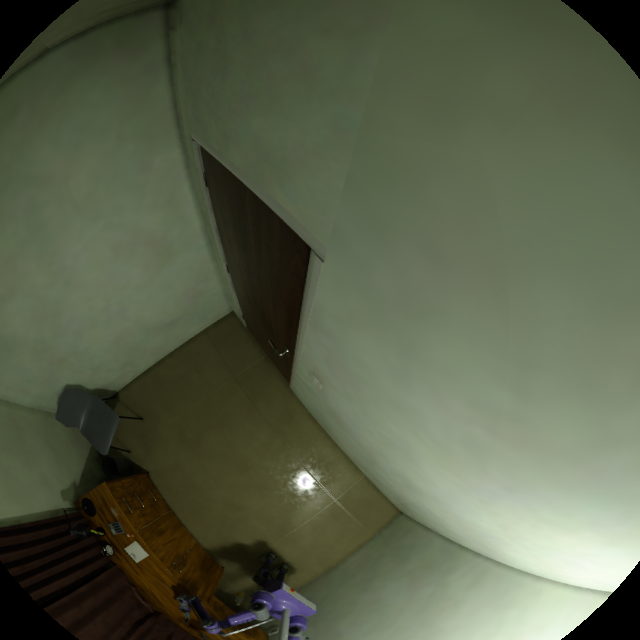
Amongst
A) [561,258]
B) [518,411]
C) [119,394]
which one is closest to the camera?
[561,258]

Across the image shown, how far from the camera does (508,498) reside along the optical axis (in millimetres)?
373

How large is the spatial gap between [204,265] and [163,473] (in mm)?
2090

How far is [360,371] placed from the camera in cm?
69.7

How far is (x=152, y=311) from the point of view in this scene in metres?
1.649

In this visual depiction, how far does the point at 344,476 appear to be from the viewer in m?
2.020

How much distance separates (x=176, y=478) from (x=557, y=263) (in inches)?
111.01

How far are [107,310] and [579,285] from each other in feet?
6.902

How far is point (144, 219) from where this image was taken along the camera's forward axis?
3.433 ft

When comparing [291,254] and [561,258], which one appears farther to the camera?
[291,254]

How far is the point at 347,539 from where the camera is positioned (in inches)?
67.43

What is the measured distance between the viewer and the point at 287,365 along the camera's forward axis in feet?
5.806

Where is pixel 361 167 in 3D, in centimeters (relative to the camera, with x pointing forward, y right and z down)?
(29.0, 5.8, -21.5)

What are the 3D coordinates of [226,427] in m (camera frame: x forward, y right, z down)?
(2.066, -0.908, 1.044)

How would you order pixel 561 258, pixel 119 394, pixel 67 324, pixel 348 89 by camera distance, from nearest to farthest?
pixel 561 258 → pixel 348 89 → pixel 67 324 → pixel 119 394

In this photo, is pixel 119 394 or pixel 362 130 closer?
pixel 362 130

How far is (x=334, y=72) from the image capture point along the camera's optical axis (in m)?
0.201

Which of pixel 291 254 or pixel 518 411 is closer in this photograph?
pixel 518 411

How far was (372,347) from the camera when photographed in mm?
561

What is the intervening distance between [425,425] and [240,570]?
2.644 metres

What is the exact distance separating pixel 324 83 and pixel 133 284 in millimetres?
1698

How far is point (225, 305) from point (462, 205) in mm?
2467

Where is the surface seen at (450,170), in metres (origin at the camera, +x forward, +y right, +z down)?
(0.198, 0.140, -0.161)
